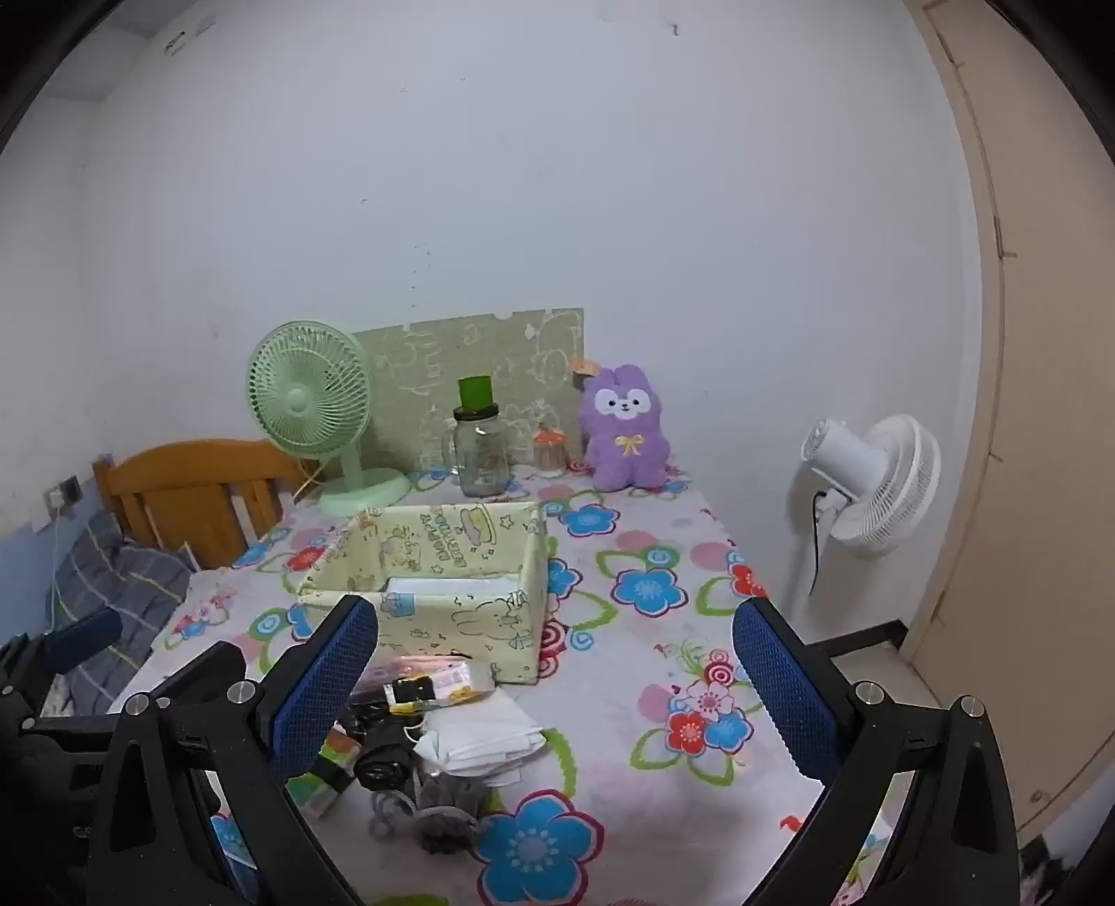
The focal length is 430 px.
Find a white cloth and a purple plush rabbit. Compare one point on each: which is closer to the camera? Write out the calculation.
White cloth: pixel (486, 737), depth ≈ 23.0 cm
Purple plush rabbit: pixel (628, 451), depth ≈ 65.4 cm
Compare the depths: 23.0 < 65.4
Closer to the camera: white cloth
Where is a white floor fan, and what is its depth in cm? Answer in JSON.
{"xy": [884, 476], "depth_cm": 59.5}
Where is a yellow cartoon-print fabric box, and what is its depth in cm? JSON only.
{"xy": [470, 539], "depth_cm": 43.7}
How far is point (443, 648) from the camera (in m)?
0.312
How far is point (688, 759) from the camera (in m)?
0.245
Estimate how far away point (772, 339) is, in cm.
72.4
